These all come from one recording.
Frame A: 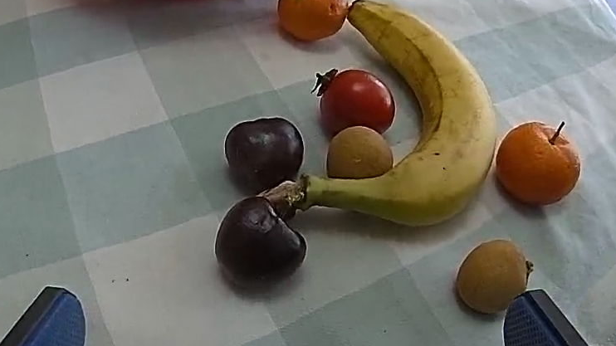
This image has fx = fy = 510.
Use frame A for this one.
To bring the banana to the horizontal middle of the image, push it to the left.
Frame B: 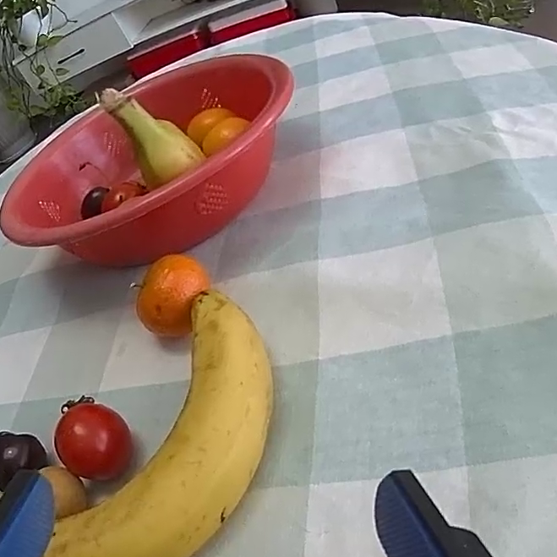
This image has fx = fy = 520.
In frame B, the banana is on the left.
